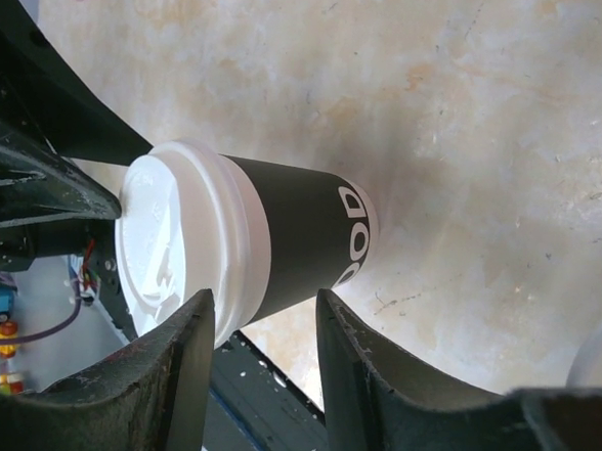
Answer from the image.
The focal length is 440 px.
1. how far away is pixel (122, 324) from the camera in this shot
approximately 0.463m
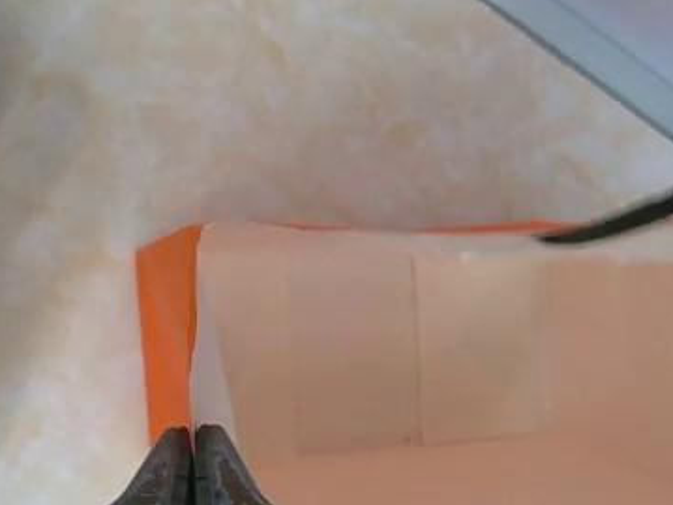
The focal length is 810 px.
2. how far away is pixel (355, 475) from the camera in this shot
approximately 0.355m
